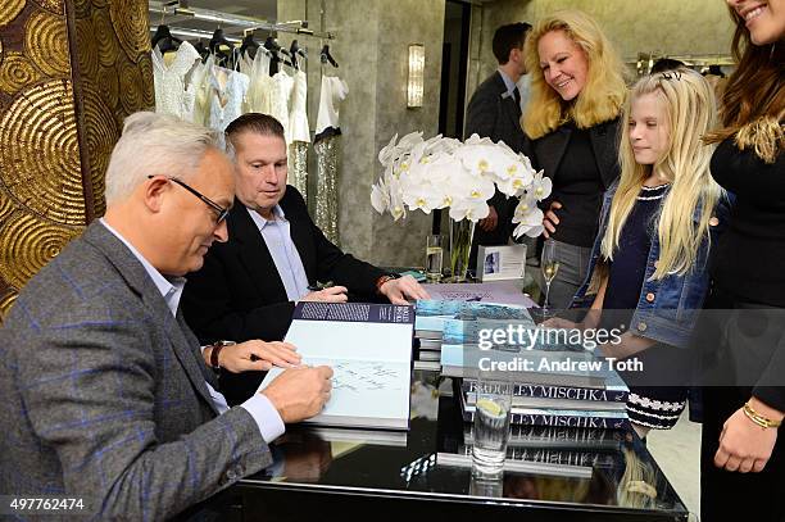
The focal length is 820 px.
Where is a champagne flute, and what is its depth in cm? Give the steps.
Pixel: (548, 272)
Endpoints: (545, 316), (550, 240)
Span in pixels = sqrt((550 - 545)**2 + (316 - 240)**2) = 76 px
Real span ~ 21.3 cm
Distance from the camera = focal length * real span / span in pixels = 820 * 21.3 / 76 = 229.8 cm
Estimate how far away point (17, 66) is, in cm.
158.7
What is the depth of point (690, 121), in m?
1.95
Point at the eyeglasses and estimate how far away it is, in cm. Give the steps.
Pixel: (203, 198)
Endpoints: (148, 176), (227, 214)
Span in pixels = sqrt((227 - 148)**2 + (214 - 176)**2) = 88 px
Real span ~ 15.9 cm
Distance from the camera = focal length * real span / span in pixels = 820 * 15.9 / 88 = 148.2 cm
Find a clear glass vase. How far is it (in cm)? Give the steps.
Pixel: (461, 248)
Endpoints: (458, 281), (462, 219)
Span in pixels = sqrt((462 - 458)**2 + (281 - 219)**2) = 62 px
Real span ~ 18.3 cm
Distance from the camera = focal length * real span / span in pixels = 820 * 18.3 / 62 = 242.0 cm
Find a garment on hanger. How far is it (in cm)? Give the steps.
Pixel: (329, 155)
Endpoints: (327, 237), (331, 76)
Span in pixels = sqrt((331 - 327)**2 + (237 - 76)**2) = 161 px
Real span ~ 94.4 cm
Distance from the camera = focal length * real span / span in pixels = 820 * 94.4 / 161 = 480.8 cm
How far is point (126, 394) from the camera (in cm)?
128.0
